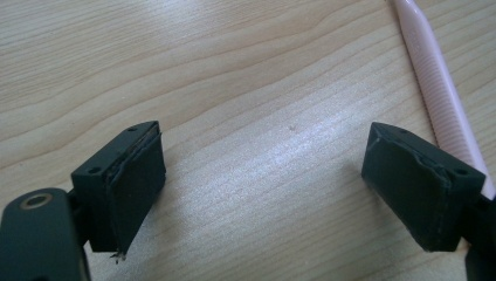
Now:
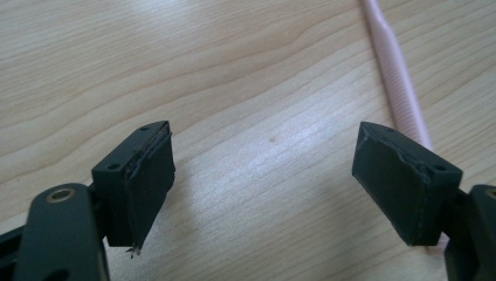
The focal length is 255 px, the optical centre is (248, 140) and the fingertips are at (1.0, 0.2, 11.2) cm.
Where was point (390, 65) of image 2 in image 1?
[421, 51]
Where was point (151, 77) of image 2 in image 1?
[163, 62]
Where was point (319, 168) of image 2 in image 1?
[344, 159]
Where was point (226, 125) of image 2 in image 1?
[242, 112]
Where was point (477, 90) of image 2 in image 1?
out of view
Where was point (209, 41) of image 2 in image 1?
[225, 26]
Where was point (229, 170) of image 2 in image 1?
[245, 159]
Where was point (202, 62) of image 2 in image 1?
[218, 47]
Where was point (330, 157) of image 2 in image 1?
[356, 148]
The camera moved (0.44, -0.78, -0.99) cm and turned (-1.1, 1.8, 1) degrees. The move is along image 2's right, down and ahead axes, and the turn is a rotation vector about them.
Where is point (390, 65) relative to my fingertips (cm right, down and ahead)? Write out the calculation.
In image 1: (421, 51)
Lens distortion: small
Corrected for the turn = (421, 51) rotated by (1.1, -1.8, -1) degrees = (409, 44)
Parallax in y = 44 - 65 = -21 px
Pixels from centre = 44 - 140 = -96 px
Depth = (focal length × move down - pixels from centre × move ahead) / parallax = (255 × (-0.78) - (-96) × (-0.99)) / (-21) = (-198.9 - 95.04) / (-21) = -293.94 / (-21) = 14.0 cm
Right of the camera = (x - centre x) × depth / focal length = (390 - 248) × 14.0 / 255 = 7.8 cm
Down from the camera = (y - centre y) × depth / focal length = (65 - 140) × 14.0 / 255 = -4.1 cm
Offset = (right, down, depth) - fingertips = (7.8, -4.1, 14.0) - (1.0, 0.2, 11.2) = (6.8, -4.3, 2.8) cm
If I closed now, would that point be between the fingertips? no
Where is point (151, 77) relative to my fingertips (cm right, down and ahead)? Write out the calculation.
In image 1: (163, 62)
Lens distortion: small
Corrected for the turn = (163, 62) rotated by (1.1, -1.8, -1) degrees = (152, 57)
Parallax in y = 57 - 77 = -20 px
Pixels from centre = 57 - 140 = -83 px
Depth = (focal length × move down - pixels from centre × move ahead) / parallax = (255 × (-0.78) - (-83) × (-0.99)) / (-20) = (-198.9 - 82.17) / (-20) = -281.07 / (-20) = 14.1 cm
Right of the camera = (x - centre x) × depth / focal length = (151 - 248) × 14.1 / 255 = -5.4 cm
Down from the camera = (y - centre y) × depth / focal length = (77 - 140) × 14.1 / 255 = -3.5 cm
Offset = (right, down, depth) - fingertips = (-5.4, -3.5, 14.1) - (1.0, 0.2, 11.2) = (-6.4, -3.7, 2.9) cm
If I closed now, would that point be between the fingertips? no
